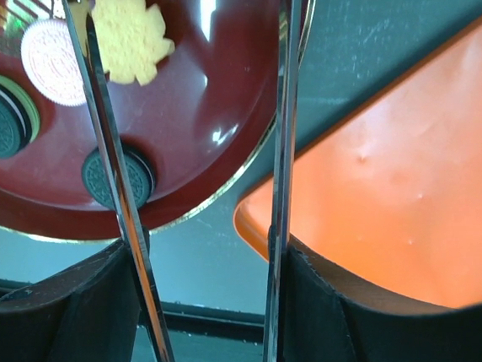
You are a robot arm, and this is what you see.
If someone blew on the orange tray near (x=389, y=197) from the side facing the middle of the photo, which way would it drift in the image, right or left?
right
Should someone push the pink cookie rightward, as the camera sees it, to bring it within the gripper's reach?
yes
